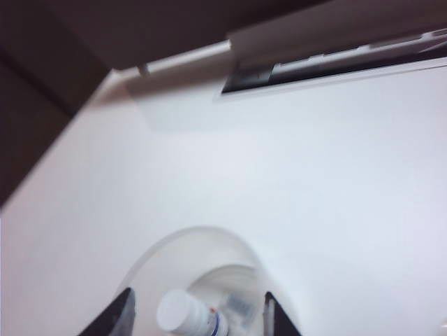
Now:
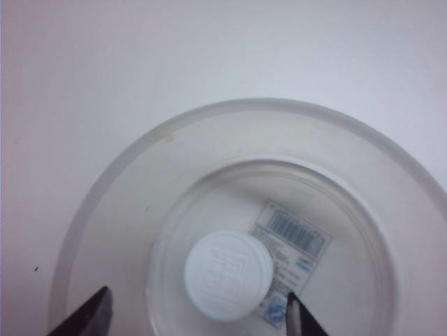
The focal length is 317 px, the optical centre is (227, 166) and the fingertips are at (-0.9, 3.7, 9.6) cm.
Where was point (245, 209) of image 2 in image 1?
[214, 296]
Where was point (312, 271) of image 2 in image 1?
[248, 328]
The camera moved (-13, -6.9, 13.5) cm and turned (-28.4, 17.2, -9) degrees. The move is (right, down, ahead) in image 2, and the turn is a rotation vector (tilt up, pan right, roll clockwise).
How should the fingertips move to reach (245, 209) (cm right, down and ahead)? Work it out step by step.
Match in image 1: (214, 296)
Lens distortion: small
With the camera's turn undone = (214, 296) rotated by (28.4, -17.2, 9) degrees = (109, 123)
Parallax in x = 109 - 245 = -136 px
Pixels from centre = 109 - 227 = -118 px
Depth = (focal length · move right - pixels from centre · move ahead) / parallax = (317 · (-13) - (-118) · 13.5) / (-136) = (-4121 - (-1593)) / (-136) = -2528 / (-136) = 18.6 cm
Right of the camera = (x - centre x) · depth / focal length = (245 - 227) · 18.6 / 317 = 1.1 cm
Down from the camera = (y - centre y) · depth / focal length = (209 - 166) · 18.6 / 317 = 2.5 cm
From the fingertips = (right, down, depth) - fingertips = (1.1, 2.5, 18.6) - (-0.9, 3.7, 9.6) = (2.0, -1.2, 9.0) cm
Between the fingers? no
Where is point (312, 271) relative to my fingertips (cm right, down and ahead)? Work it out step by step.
Match in image 1: (248, 328)
Lens distortion: small
With the camera's turn undone = (248, 328) rotated by (28.4, -17.2, 9) degrees = (141, 154)
Parallax in x = 141 - 312 = -171 px
Pixels from centre = 141 - 227 = -86 px
Depth = (focal length · move right - pixels from centre · move ahead) / parallax = (317 · (-13) - (-86) · 13.5) / (-171) = (-4121 - (-1161)) / (-171) = -2960 / (-171) = 17.3 cm
Right of the camera = (x - centre x) · depth / focal length = (312 - 227) · 17.3 / 317 = 4.6 cm
Down from the camera = (y - centre y) · depth / focal length = (271 - 166) · 17.3 / 317 = 5.7 cm
From the fingertips = (right, down, depth) - fingertips = (4.6, 5.7, 17.3) - (-0.9, 3.7, 9.6) = (5.5, 2.0, 7.7) cm
Between the fingers? no
